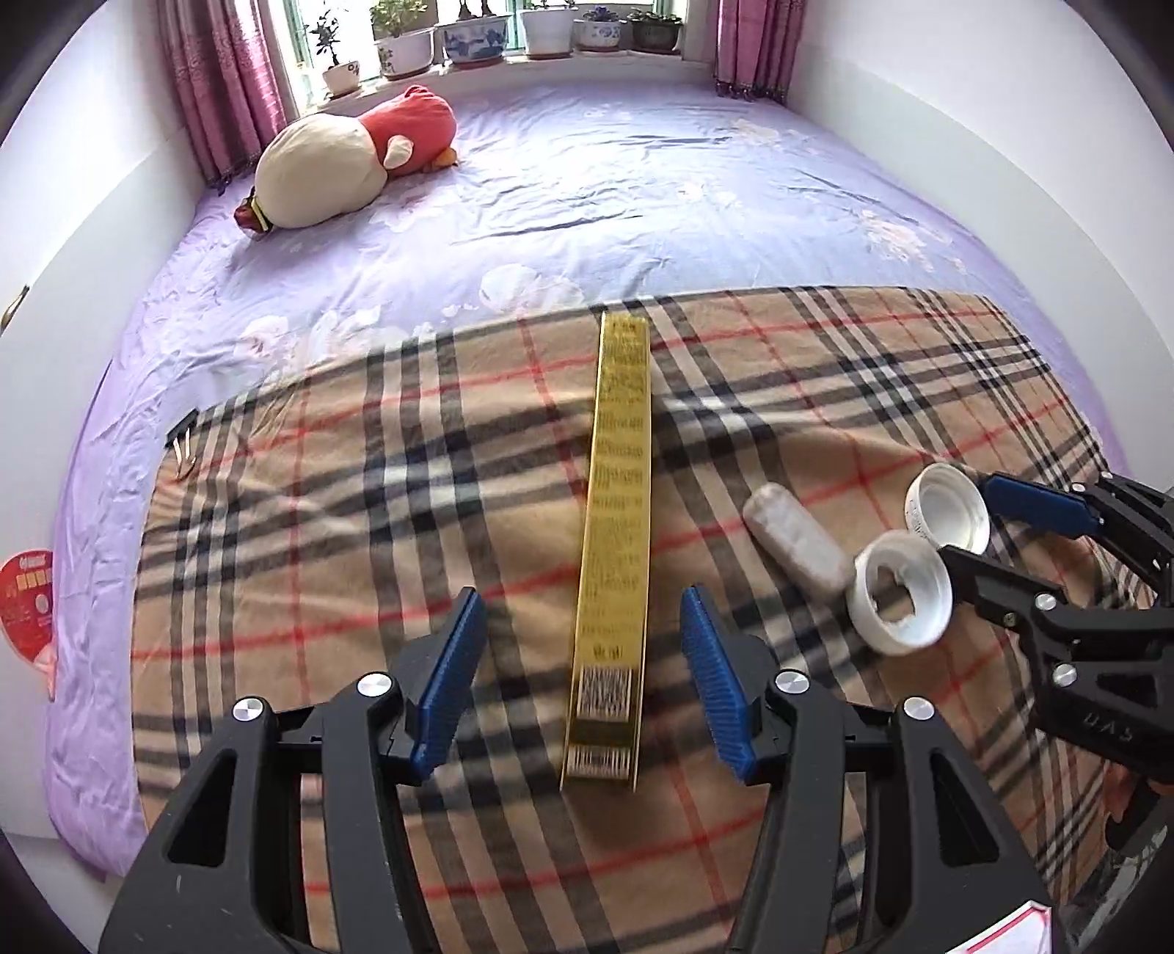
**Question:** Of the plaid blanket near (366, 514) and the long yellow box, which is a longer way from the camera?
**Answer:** The plaid blanket.

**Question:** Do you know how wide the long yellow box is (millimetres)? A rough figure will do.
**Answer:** 18 mm.

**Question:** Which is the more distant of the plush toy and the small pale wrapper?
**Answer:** The plush toy.

